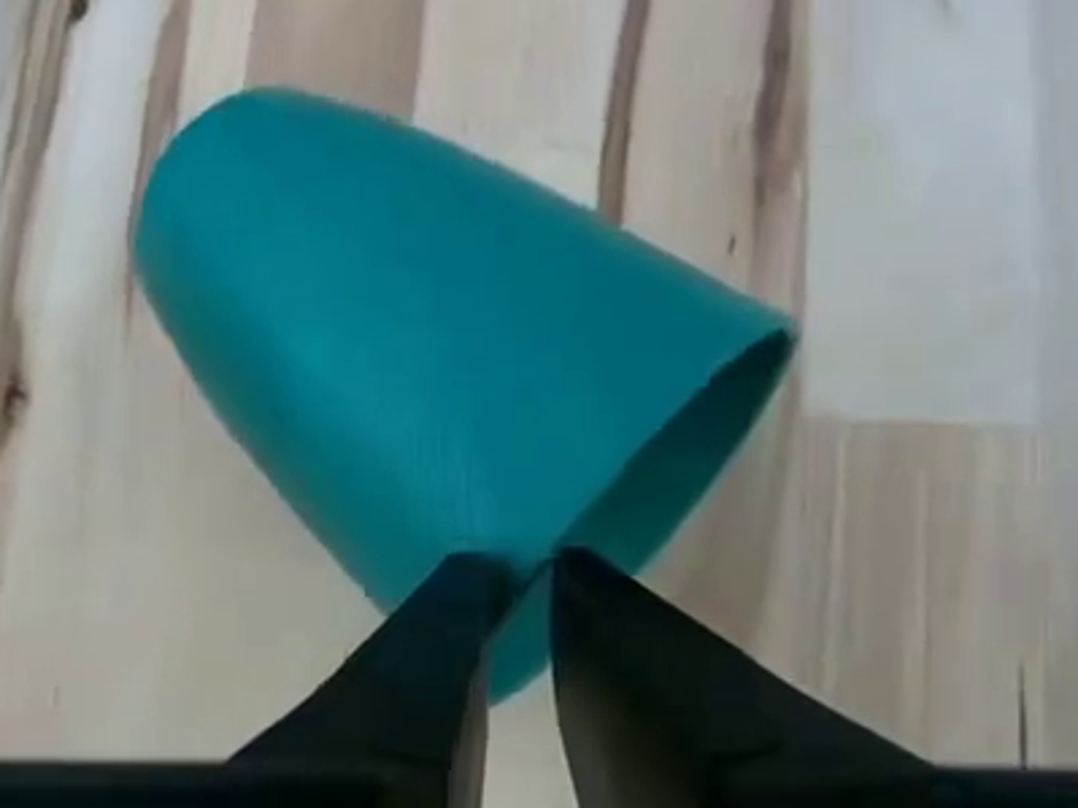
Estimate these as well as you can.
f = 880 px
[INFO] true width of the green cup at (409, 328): 6.5 centimetres
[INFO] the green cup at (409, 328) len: 11.2 centimetres
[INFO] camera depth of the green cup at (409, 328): 12.3 centimetres
